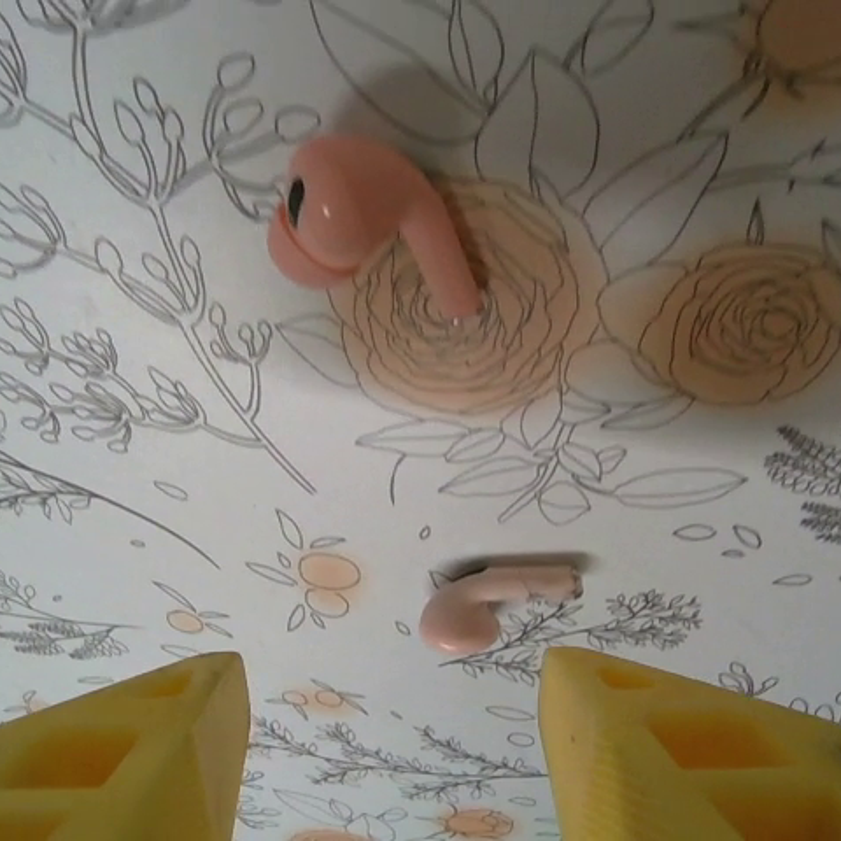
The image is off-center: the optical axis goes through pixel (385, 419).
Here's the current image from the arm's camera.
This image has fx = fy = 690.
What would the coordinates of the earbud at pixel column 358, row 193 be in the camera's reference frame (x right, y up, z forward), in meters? (-0.003, 0.027, 0.081)
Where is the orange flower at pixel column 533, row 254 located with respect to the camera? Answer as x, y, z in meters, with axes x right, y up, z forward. (0.021, 0.023, 0.095)
